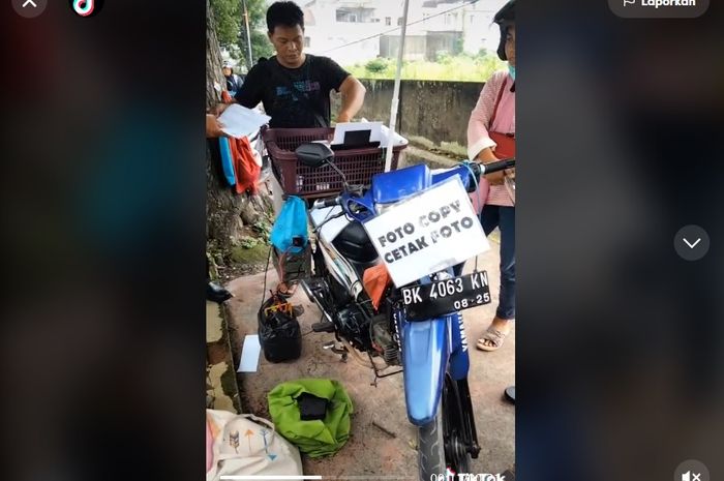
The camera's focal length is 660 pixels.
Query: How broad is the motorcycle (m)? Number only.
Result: 0.66
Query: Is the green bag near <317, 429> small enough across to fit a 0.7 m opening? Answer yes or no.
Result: yes
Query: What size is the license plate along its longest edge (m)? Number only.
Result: 0.30
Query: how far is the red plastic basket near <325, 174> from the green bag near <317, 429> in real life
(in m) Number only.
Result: 0.99
